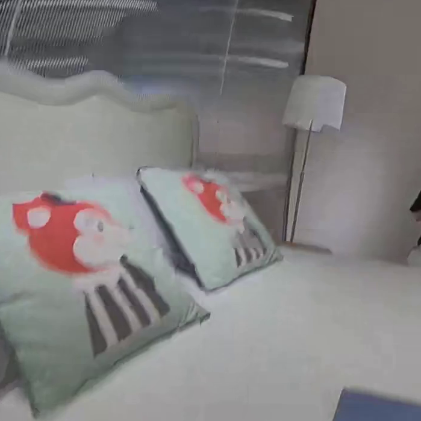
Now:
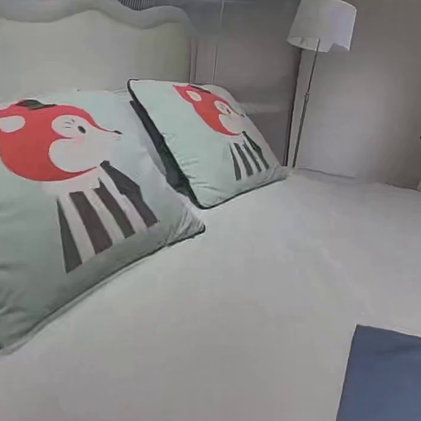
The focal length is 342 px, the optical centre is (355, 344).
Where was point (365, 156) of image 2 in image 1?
[360, 227]
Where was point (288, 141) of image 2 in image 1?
[286, 216]
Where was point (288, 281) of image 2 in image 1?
[281, 364]
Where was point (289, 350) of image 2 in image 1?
out of view
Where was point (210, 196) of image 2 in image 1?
[214, 282]
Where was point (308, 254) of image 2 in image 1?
[299, 338]
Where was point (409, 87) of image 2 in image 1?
[398, 158]
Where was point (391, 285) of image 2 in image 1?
[370, 363]
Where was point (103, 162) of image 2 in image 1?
[121, 258]
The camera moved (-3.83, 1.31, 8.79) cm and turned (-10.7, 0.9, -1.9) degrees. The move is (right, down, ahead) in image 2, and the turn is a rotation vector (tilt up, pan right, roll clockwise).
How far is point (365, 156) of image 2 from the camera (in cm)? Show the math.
Match in image 1: (360, 227)
Lens distortion: too large to triangulate
Depth ~ 240.4 cm
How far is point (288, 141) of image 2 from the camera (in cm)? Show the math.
Match in image 1: (286, 216)
Lens distortion: too large to triangulate
Depth ~ 230.7 cm
